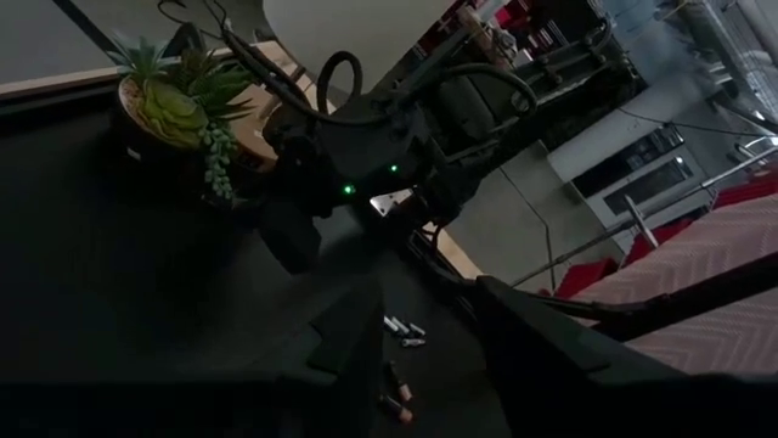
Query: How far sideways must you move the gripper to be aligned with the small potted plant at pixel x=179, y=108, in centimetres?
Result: Left by 21.6 cm.
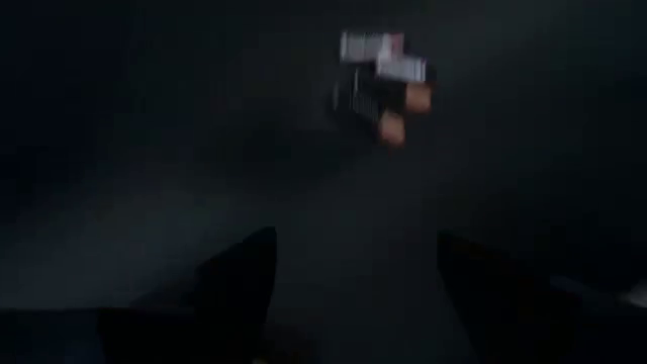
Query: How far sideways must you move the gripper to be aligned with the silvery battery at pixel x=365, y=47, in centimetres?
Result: Right by 1.3 cm.
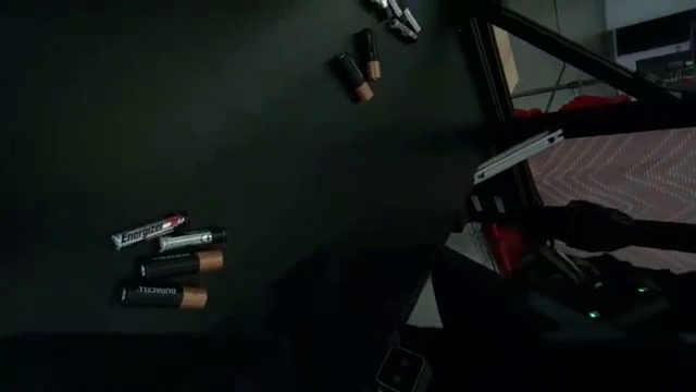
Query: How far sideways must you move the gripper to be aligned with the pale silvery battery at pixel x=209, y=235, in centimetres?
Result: Left by 10.5 cm.
